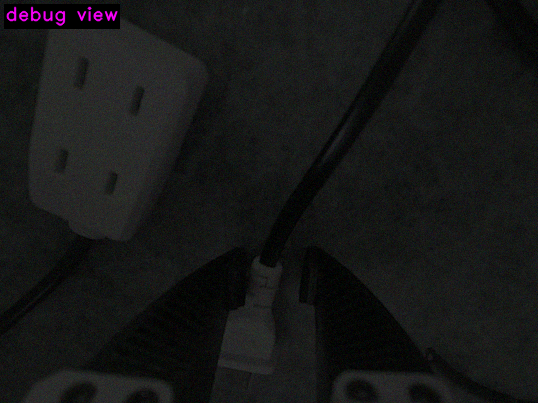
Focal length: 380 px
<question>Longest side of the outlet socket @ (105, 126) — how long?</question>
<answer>Roughly 5.0 centimeters at its longest.</answer>
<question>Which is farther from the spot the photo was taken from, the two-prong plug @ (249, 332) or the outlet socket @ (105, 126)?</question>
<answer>My answer is the two-prong plug.</answer>
